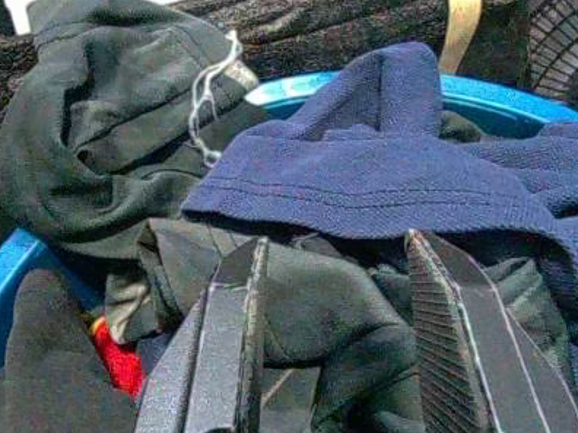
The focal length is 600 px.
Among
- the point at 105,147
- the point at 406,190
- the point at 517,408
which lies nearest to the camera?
the point at 517,408

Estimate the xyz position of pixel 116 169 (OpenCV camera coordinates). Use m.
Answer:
(-0.064, -0.017, 0.216)

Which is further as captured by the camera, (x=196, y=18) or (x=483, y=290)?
(x=196, y=18)

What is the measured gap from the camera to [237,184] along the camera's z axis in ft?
0.69

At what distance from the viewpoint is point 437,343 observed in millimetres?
90

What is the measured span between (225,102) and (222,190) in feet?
0.14

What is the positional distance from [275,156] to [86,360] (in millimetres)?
95

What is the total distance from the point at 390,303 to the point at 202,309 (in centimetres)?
8.7

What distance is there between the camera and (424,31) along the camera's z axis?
27.9 centimetres

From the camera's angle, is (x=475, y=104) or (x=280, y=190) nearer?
(x=280, y=190)

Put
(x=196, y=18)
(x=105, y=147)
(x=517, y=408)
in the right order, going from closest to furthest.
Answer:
(x=517, y=408) → (x=105, y=147) → (x=196, y=18)

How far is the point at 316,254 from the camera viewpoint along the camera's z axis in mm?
172

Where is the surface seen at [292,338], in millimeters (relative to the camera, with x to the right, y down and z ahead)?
(1, 33, 166)

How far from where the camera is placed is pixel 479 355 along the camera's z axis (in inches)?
3.03

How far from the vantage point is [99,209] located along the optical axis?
0.21 metres

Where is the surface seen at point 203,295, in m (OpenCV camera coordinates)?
(-0.013, 0.012, 0.088)

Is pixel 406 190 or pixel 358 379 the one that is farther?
pixel 406 190

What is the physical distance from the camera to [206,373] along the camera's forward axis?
7.5 centimetres

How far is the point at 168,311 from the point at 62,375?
1.56 inches

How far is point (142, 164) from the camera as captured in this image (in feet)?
0.74

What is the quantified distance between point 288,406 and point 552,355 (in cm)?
6.9

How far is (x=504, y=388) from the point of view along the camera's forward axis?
73 millimetres

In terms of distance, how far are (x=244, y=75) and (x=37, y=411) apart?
0.475 feet
